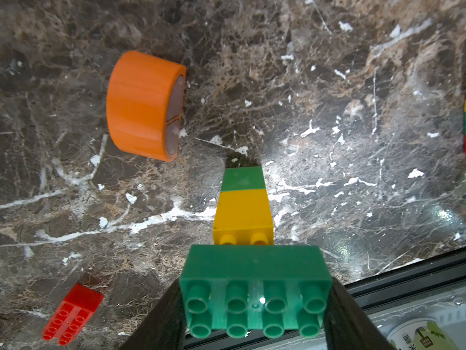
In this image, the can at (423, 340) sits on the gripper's right.
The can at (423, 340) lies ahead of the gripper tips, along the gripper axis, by seven centimetres.
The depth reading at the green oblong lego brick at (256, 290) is eight centimetres.
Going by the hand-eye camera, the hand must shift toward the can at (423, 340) down.
